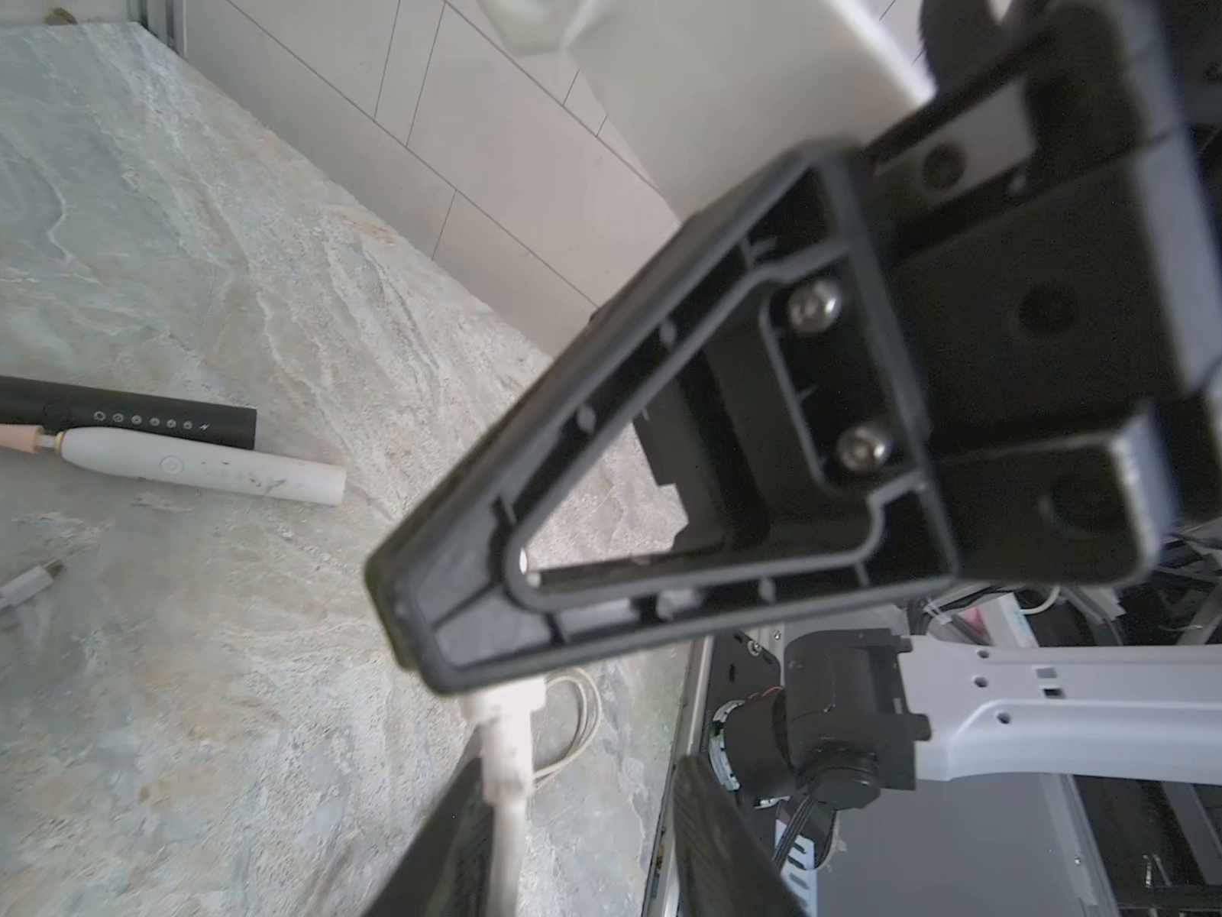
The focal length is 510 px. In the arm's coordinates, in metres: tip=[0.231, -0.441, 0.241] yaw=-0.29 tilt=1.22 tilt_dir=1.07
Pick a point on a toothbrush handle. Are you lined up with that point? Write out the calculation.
Toothbrush handle: at (124, 453)
Spot straight below the gripper: (359, 873)
Offset right in the picture ≈ -0.167 m
Offset up in the picture ≈ 0.161 m
Picture right, in the arm's axes = (cos(yaw), sin(yaw)) = (cos(-0.29), sin(-0.29)) = (0.958, -0.286)
Picture up, in the arm's axes = (-sin(yaw), cos(yaw)) = (0.286, 0.958)
Move = offset right × picture right + offset up × picture up = -0.167 × (0.958, -0.286) + 0.161 × (0.286, 0.958) = (-0.114, 0.202) m
New position = tip + move = (0.231, -0.441) + (-0.114, 0.202) = (0.117, -0.239) m
Length of the move = √((-0.114)² + 0.202²) = 0.232 m
Lined up (within 0.02 m)? 0.232 ≥ 0.02, so no
